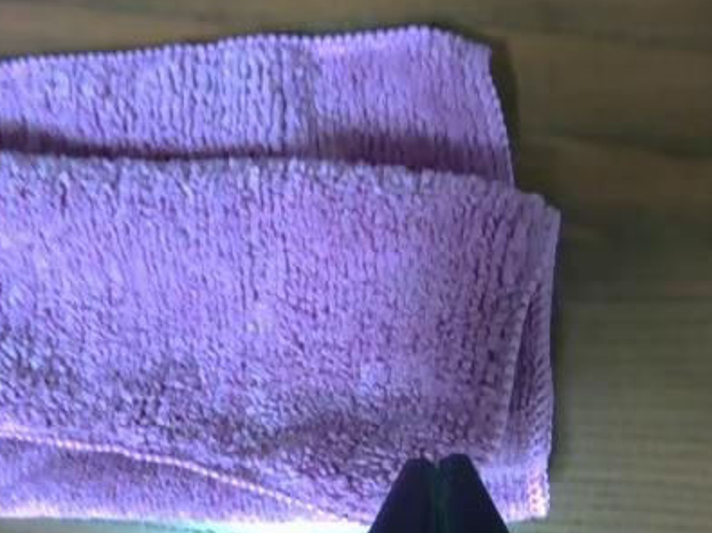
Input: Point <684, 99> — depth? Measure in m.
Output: 0.134m
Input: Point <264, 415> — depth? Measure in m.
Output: 0.143m
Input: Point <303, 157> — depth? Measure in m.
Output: 0.148m
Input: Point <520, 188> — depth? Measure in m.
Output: 0.144m
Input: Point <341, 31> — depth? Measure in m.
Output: 0.153m
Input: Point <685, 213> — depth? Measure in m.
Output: 0.135m
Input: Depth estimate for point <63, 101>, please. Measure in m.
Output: 0.164m
